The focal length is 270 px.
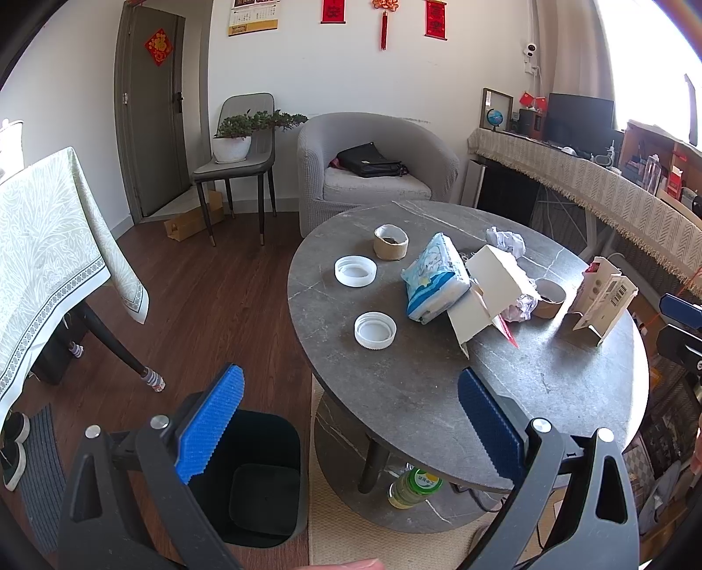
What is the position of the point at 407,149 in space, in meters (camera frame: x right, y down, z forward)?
(0.310, -0.735, 1.248)

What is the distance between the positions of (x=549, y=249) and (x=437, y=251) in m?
0.310

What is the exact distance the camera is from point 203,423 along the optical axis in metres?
0.071

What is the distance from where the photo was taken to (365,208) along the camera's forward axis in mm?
423

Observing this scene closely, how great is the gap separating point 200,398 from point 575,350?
11.69 inches

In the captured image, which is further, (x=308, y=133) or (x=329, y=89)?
(x=329, y=89)

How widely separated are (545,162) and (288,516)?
5.026ft

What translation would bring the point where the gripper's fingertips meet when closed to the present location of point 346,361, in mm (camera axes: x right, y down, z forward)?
(-1, 15, 55)

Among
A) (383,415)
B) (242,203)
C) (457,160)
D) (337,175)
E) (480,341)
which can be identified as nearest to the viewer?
(383,415)

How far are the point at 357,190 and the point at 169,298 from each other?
0.948 metres

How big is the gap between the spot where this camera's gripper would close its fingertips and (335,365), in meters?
0.054

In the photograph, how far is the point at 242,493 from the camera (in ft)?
1.484

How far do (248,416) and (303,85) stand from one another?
1.671 m

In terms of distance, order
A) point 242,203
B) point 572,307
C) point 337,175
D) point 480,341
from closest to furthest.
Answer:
point 480,341, point 572,307, point 337,175, point 242,203

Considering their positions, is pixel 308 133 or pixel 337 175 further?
pixel 337 175

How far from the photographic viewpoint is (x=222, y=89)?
1.199 m

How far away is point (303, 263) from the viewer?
0.932ft

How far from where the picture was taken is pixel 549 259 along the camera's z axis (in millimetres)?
335

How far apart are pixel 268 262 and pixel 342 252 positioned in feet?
3.339

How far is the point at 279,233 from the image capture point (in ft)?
4.894

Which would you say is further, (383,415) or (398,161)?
(398,161)

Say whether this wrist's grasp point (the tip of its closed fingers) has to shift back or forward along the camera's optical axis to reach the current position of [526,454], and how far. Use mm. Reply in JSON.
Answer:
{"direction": "back", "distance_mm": 75}

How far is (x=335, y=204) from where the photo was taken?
43.19 inches

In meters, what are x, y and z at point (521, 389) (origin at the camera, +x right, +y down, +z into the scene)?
(0.130, 0.074, 0.163)

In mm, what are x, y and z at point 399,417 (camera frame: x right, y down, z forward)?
(31, 78, 151)

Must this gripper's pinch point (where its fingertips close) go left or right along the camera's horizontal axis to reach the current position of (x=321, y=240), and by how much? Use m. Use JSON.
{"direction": "left", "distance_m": 0.032}

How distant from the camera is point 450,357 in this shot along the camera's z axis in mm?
190
